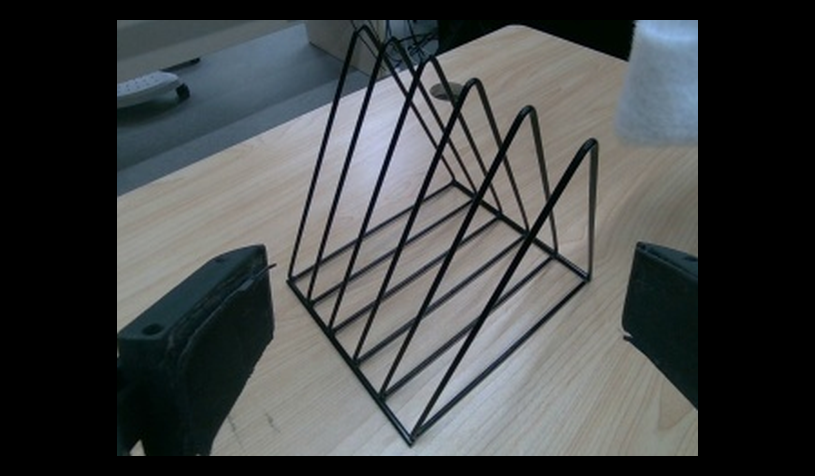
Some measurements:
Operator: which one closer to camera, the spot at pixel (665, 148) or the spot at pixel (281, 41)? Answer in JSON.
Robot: {"estimate": "spot at pixel (665, 148)"}
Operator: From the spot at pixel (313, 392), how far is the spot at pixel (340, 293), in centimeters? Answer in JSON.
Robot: {"estimate_cm": 7.0}
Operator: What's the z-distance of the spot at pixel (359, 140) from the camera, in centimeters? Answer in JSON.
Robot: {"estimate_cm": 45.6}
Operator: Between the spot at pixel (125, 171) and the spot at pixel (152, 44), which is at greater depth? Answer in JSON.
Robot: {"estimate": "spot at pixel (125, 171)"}
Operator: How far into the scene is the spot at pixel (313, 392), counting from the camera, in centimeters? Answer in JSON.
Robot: {"estimate_cm": 26.7}
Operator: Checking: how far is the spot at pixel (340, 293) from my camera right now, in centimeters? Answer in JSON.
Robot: {"estimate_cm": 27.1}
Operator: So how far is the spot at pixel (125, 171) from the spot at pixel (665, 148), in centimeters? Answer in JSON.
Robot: {"estimate_cm": 156.6}
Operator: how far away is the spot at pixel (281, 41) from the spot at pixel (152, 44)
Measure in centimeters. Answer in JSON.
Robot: {"estimate_cm": 97.8}
